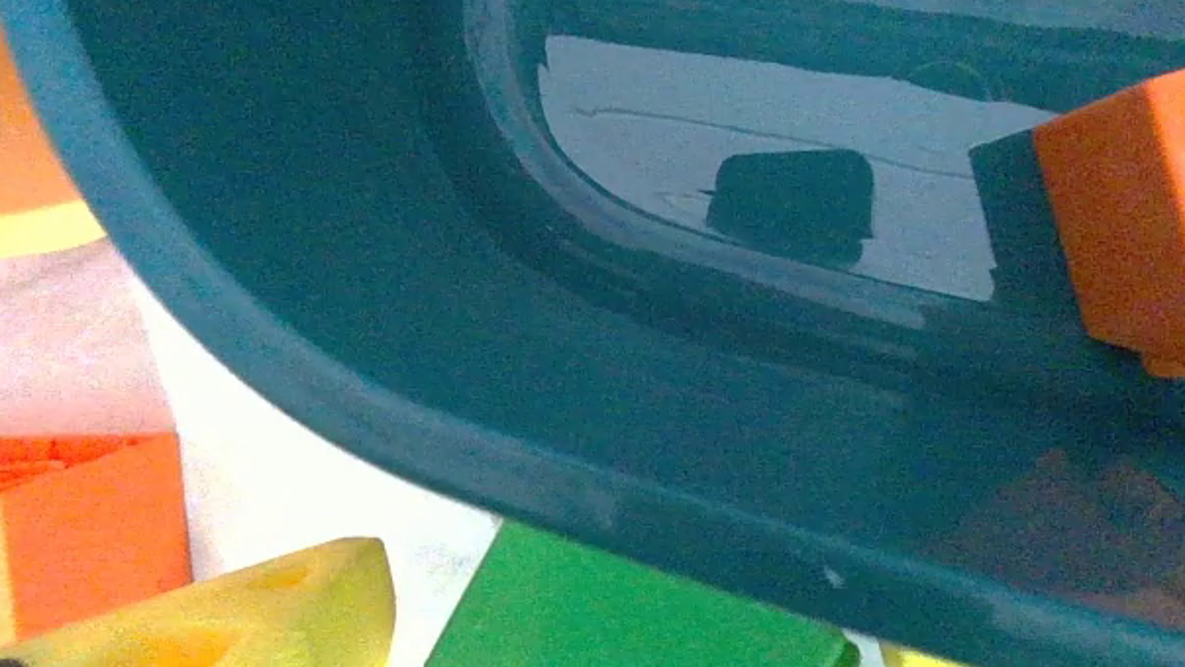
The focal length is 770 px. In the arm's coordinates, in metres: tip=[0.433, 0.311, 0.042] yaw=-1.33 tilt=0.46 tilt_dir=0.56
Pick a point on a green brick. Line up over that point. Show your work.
Green brick: at (628, 656)
Spot straight below the gripper: (631, 575)
Offset right in the image ≈ 0.000 m
Offset up in the image ≈ -0.007 m
Image right, in the arm's axes = (cos(yaw), sin(yaw)) = (cos(-1.33), sin(-1.33)) = (0.238, -0.971)
Image up, in the arm's axes = (-sin(yaw), cos(yaw)) = (0.971, 0.238)
Move = offset right × image right + offset up × image up = 0.000 × (0.238, -0.971) + (-0.007) × (0.971, 0.238) = (-0.007, -0.002) m
Goal = tip + move = (0.433, 0.311) + (-0.007, -0.002) = (0.426, 0.309) m
Length of the move = √((-0.007)² + (-0.002)²) = 0.007 m
Lined up already (within 0.02 m)? 0.007 < 0.02, so yes
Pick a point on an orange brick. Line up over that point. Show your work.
Orange brick: at (1158, 222)
Spot straight below the gripper: (631, 575)
Offset right in the image ≈ 0.054 m
Offset up in the image ≈ 0.041 m
Image right, in the arm's axes = (cos(yaw), sin(yaw)) = (cos(-1.33), sin(-1.33)) = (0.238, -0.971)
Image up, in the arm's axes = (-sin(yaw), cos(yaw)) = (0.971, 0.238)
Move = offset right × image right + offset up × image up = 0.054 × (0.238, -0.971) + 0.041 × (0.971, 0.238) = (0.053, -0.043) m
Goal = tip + move = (0.433, 0.311) + (0.053, -0.043) = (0.486, 0.268) m
Length of the move = √(0.053² + (-0.043)²) = 0.068 m
Lined up already (within 0.02 m)? 0.068 ≥ 0.02, so no
